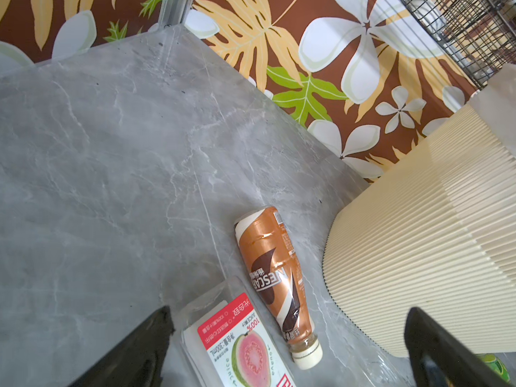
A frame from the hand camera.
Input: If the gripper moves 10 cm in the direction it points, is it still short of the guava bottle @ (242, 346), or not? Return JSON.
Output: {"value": false}
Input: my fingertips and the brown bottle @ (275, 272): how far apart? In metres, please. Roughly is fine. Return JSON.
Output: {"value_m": 0.16}
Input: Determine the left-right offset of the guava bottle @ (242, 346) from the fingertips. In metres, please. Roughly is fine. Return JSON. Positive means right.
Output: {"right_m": -0.04}
